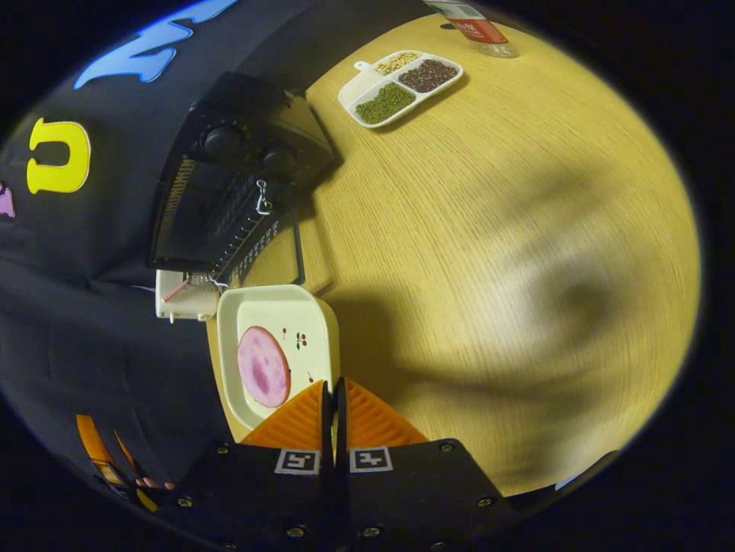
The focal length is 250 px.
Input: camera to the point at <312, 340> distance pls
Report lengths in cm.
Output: About 15.3 centimeters
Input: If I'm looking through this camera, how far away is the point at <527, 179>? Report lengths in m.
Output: About 0.140 meters
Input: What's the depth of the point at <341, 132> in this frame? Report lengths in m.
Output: About 0.271 meters
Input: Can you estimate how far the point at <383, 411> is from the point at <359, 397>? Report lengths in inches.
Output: About 0.7 inches
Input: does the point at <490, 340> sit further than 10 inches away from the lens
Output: No
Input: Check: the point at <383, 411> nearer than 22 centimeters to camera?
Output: Yes
